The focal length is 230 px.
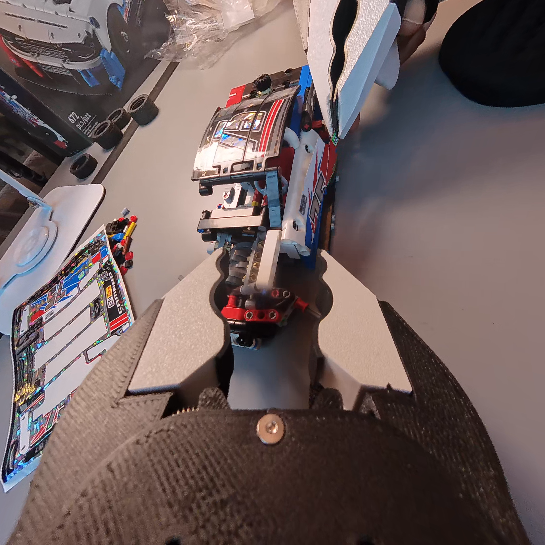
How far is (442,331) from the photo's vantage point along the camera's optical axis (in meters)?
0.13

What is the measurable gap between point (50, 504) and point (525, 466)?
6.78 inches

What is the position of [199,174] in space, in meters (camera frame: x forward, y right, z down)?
(0.156, -0.050, -0.067)

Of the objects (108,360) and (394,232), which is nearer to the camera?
(108,360)

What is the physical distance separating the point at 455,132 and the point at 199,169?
199 mm

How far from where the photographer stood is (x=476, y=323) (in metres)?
0.13

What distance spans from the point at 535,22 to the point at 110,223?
0.43 meters

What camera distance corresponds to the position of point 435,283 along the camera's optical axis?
144 millimetres

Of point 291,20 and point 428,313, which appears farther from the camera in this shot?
point 291,20

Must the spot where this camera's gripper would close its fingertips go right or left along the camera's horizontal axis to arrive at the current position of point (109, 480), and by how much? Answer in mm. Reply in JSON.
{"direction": "left", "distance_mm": 30}

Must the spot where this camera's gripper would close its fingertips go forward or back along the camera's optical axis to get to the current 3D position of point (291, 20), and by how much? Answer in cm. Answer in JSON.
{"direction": "forward", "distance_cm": 19.0}

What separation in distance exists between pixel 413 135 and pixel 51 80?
0.52 meters

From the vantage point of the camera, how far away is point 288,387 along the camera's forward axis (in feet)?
0.49

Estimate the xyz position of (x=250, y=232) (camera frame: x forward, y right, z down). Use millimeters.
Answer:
(150, -14, -26)

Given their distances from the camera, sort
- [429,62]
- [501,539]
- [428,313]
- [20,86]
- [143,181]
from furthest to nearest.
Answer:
1. [20,86]
2. [143,181]
3. [429,62]
4. [428,313]
5. [501,539]

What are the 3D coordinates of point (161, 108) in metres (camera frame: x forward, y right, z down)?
(0.381, -0.185, -0.274)

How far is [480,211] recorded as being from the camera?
0.497 ft

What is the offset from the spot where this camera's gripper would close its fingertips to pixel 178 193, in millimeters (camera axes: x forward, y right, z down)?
(120, -112, -80)

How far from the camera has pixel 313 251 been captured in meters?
0.16

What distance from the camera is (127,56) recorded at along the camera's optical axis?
1.381 ft

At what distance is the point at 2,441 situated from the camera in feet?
0.71

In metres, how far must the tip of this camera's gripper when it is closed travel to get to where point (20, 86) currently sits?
0.49

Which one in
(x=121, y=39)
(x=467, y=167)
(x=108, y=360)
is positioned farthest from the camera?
(x=121, y=39)

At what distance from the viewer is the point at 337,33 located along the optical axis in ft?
0.49

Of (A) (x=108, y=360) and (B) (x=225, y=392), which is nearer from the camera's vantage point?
(A) (x=108, y=360)

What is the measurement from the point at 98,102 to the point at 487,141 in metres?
0.57

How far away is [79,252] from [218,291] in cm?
27.9
